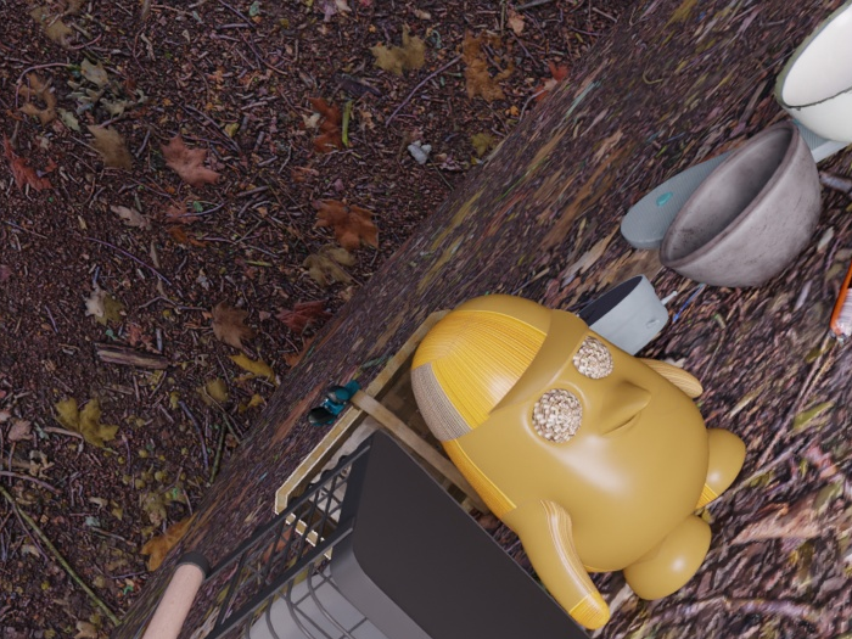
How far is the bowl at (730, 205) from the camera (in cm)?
87.6
